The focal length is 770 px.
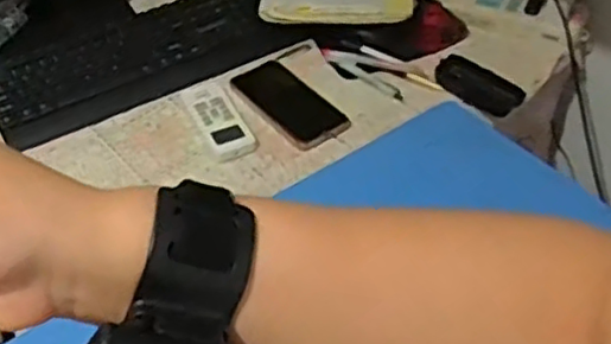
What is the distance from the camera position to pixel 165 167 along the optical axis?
923 millimetres

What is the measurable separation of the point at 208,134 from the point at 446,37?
389 mm

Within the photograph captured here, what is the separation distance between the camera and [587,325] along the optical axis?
0.28m

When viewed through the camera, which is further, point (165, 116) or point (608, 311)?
point (165, 116)

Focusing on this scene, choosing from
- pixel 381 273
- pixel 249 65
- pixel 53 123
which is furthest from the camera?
pixel 249 65

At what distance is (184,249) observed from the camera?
25.3cm

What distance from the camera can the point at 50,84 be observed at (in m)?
1.00

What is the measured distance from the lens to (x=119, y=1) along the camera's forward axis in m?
1.17

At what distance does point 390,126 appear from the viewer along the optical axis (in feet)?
3.19

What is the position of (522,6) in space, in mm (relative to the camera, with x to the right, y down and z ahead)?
(300, -230, 1090)

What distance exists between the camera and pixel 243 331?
27.3 cm

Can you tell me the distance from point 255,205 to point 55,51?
2.797 feet

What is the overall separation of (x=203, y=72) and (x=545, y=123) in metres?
0.50

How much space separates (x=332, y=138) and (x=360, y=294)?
0.69 meters

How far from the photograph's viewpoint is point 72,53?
3.422ft

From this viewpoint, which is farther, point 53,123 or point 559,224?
point 53,123

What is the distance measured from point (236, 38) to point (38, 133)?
31.3cm

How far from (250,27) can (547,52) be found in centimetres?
41.3

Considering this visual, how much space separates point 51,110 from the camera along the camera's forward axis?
98.3 centimetres

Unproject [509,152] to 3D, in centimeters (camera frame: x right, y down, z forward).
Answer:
(23.1, -2.2, 89.3)

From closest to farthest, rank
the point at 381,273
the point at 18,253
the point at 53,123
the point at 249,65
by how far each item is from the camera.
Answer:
the point at 18,253 → the point at 381,273 → the point at 53,123 → the point at 249,65

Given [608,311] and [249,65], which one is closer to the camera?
[608,311]

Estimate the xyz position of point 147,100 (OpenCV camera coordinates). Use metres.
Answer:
(-0.213, -0.097, 1.022)
